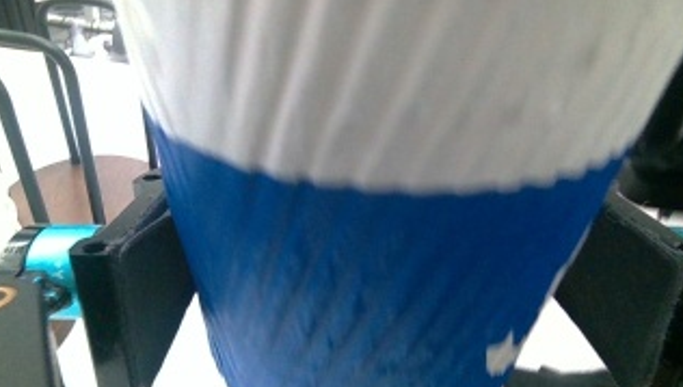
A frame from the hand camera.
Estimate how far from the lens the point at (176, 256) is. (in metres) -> 0.080 metres
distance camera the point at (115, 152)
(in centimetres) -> 38.5 centimetres
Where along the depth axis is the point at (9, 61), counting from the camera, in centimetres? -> 52.1 centimetres
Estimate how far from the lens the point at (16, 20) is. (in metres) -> 1.123 metres
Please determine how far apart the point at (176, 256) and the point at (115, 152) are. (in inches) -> 13.7 inches
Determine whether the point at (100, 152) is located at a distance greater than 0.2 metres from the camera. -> yes
